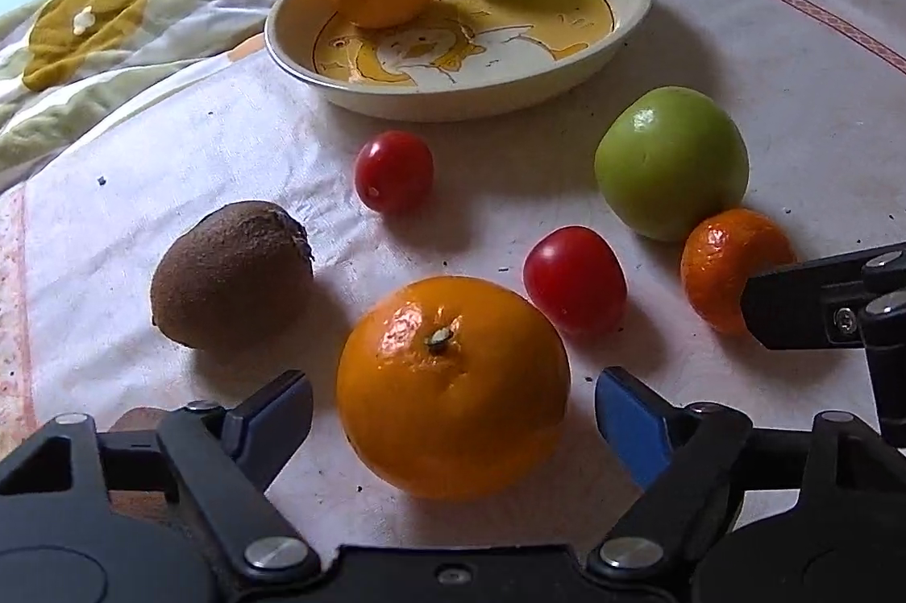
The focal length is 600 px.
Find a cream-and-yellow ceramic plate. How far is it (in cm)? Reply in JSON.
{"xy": [613, 39], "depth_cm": 23.8}
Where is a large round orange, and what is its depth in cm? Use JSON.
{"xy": [454, 385], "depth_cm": 12.7}
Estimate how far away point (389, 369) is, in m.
0.131
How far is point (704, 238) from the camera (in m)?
0.174
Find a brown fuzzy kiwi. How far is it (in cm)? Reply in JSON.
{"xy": [232, 274], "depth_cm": 18.5}
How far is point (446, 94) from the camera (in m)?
0.229
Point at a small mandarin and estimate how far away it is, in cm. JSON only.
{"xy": [734, 266], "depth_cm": 16.6}
